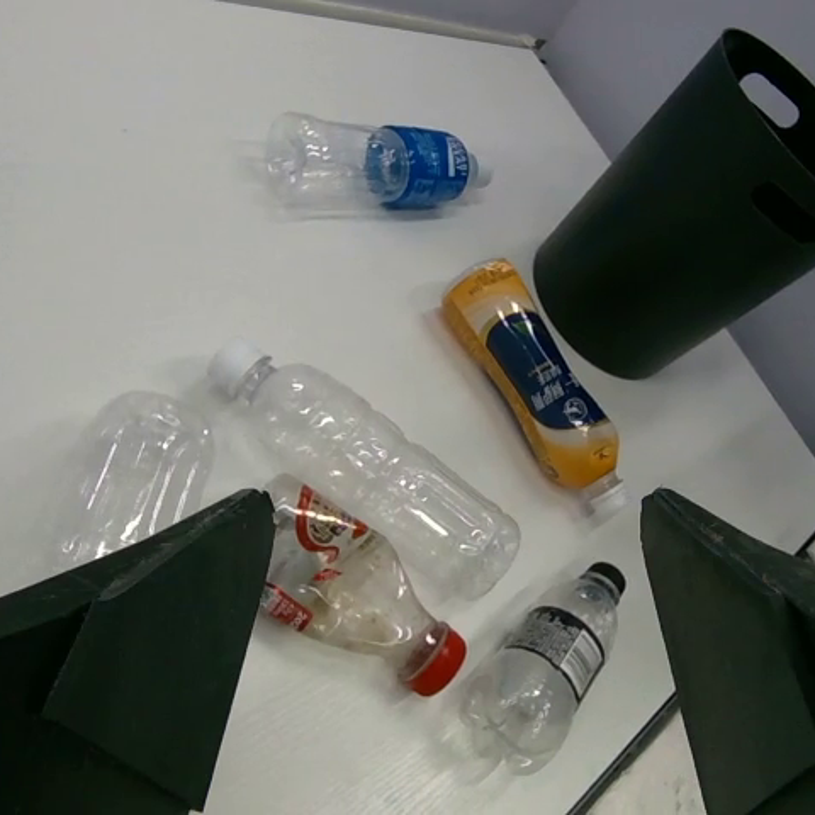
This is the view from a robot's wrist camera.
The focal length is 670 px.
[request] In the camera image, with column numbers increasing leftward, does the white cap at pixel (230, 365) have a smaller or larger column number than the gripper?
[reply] Larger.
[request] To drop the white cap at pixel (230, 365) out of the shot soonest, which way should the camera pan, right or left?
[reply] Right.
